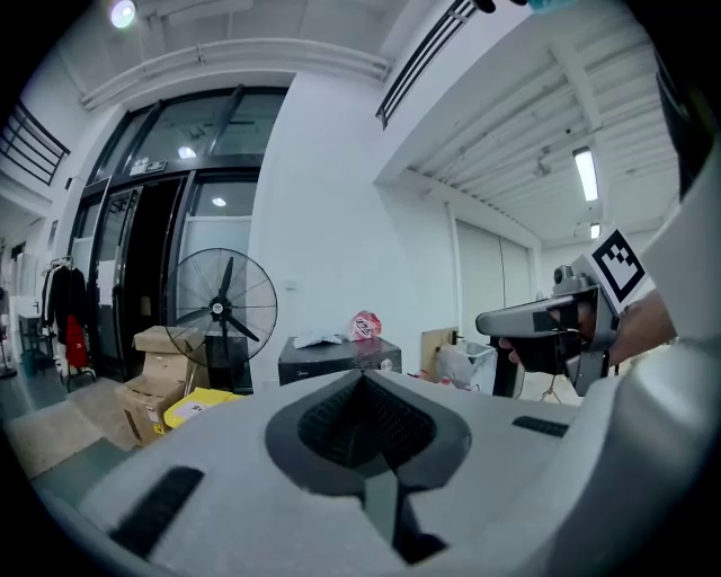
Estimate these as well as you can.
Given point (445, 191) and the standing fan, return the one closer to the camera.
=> That would be the standing fan.
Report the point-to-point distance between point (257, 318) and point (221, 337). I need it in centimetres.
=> Straight line: 34 centimeters.
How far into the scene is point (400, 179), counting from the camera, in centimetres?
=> I'd say 179 centimeters.
